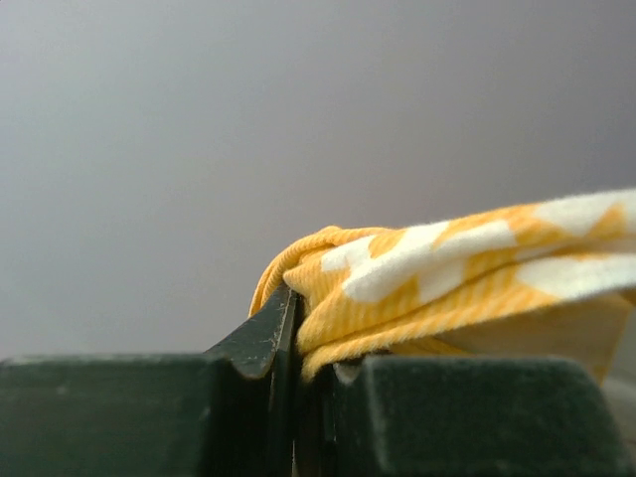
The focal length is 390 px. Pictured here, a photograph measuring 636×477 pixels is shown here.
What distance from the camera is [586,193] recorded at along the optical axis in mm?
379

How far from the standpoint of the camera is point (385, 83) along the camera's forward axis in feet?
1.229

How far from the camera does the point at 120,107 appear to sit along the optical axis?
37.8 cm

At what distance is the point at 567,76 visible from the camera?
0.376 metres

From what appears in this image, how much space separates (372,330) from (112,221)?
37.4 cm

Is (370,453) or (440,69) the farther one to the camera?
(440,69)

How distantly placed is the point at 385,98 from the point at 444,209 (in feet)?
0.402

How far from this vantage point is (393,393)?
0.104 feet

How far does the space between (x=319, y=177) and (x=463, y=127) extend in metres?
0.150

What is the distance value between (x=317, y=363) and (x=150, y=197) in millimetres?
353

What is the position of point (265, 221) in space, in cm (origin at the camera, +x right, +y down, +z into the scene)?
(-4.5, -2.0, 38.7)

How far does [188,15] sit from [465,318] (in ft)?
1.327

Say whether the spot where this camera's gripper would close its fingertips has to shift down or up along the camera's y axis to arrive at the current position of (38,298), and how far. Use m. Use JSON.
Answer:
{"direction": "down", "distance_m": 0.040}

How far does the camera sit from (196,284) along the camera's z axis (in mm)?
390

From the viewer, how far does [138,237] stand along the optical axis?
1.274 ft

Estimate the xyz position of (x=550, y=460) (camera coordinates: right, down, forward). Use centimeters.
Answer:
(1.8, 1.6, 2.9)

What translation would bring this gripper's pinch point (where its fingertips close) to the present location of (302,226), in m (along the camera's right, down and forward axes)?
(-0.006, -0.034, 0.239)

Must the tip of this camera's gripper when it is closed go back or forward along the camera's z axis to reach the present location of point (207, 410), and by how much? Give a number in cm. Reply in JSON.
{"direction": "back", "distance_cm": 11.7}

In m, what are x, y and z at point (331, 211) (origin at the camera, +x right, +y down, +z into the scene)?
(0.020, -0.030, 0.388)

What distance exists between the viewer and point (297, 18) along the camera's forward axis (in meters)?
0.370

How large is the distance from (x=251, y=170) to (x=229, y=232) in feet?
0.213

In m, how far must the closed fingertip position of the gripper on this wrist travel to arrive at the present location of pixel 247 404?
0.103

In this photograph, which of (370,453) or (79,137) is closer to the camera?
(370,453)

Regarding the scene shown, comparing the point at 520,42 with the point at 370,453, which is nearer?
the point at 370,453

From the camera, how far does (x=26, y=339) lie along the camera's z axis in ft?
1.295
